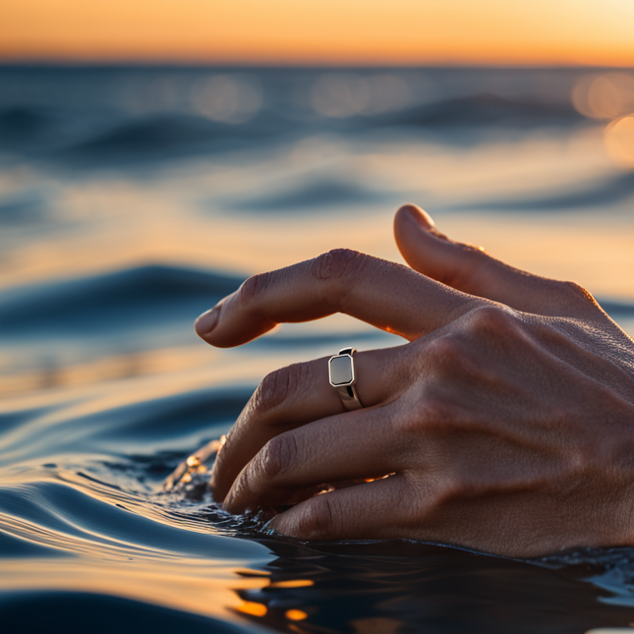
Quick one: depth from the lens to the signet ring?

0.590 metres

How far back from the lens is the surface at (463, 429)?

0.581 metres

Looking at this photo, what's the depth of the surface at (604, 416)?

0.593 metres

